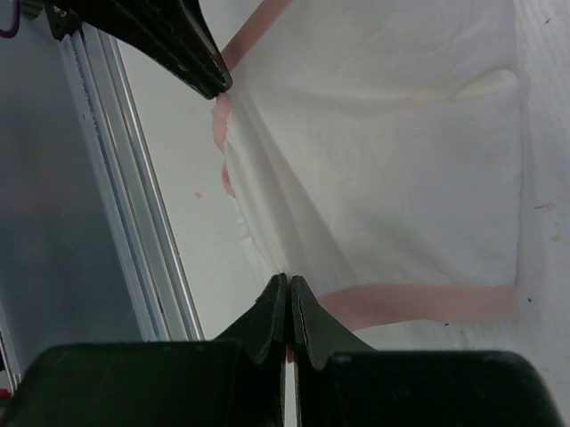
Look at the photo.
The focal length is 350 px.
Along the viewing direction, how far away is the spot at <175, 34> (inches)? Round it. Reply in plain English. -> Estimated at 5 inches.
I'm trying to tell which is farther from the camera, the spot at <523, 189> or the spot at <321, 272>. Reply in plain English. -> The spot at <321, 272> is the farther one.
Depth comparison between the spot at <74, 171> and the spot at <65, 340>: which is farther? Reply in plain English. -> The spot at <65, 340>, it's more distant.
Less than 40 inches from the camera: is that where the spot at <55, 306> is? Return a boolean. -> True
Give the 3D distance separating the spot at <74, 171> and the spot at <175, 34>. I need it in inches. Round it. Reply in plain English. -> Roughly 14 inches.
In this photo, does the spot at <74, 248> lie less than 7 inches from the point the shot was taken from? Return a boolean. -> False
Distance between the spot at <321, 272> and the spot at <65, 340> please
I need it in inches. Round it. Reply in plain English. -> Around 17 inches, point to point.
